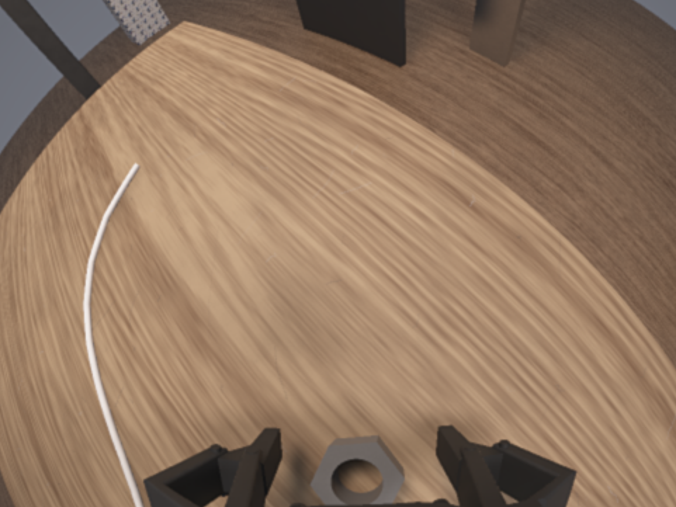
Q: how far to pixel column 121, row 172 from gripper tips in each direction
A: Pixel column 121, row 172 is 8.5 inches left, 7.2 inches up and 4.1 inches forward.
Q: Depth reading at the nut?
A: The nut sits about 5.4 inches away.
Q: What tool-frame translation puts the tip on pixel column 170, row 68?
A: That's 8.5 inches left, 13.2 inches up and 5.8 inches forward.
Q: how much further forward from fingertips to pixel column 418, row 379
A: Around 0.9 inches forward.
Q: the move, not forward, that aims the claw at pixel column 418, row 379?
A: 1.2 inches right and 1.0 inches up in the tool frame.
